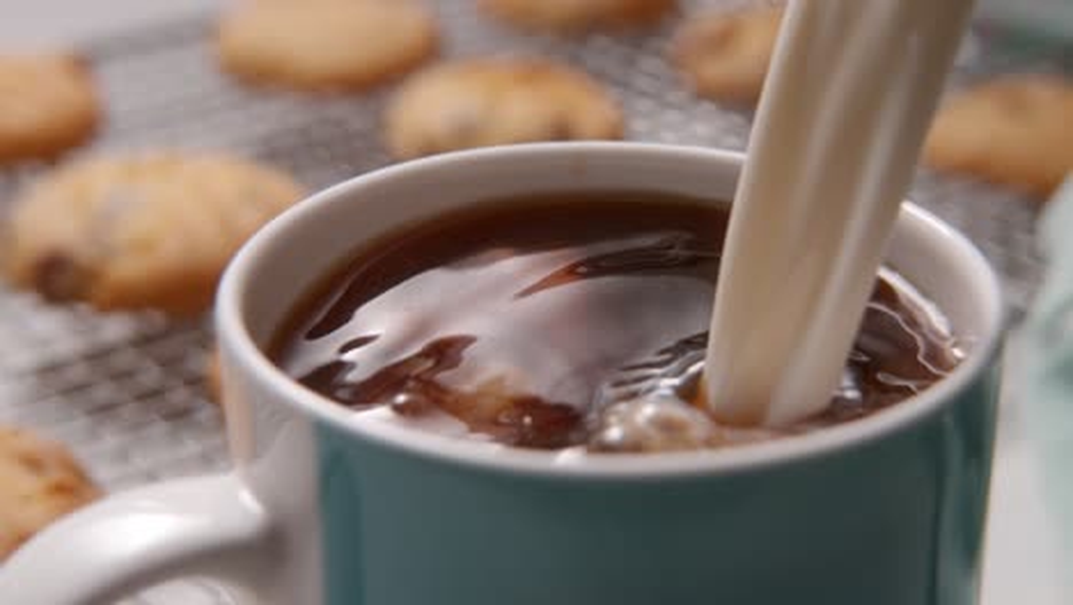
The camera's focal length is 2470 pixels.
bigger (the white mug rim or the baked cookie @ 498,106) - The white mug rim.
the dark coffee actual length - 8.0 cm.
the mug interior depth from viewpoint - 31.7 cm.
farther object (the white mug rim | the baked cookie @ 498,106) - The baked cookie.
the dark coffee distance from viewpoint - 29.7 cm.
